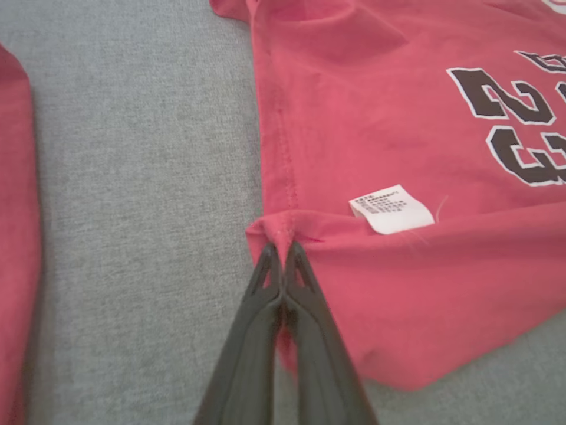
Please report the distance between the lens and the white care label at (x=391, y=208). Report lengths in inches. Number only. 5.3
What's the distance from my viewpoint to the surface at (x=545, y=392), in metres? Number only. 0.127
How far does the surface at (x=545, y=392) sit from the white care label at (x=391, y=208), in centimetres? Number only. 11.6
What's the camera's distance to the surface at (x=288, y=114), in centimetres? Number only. 14.4
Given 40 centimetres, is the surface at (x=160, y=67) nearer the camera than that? Yep.
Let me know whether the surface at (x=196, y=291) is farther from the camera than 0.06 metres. Yep.
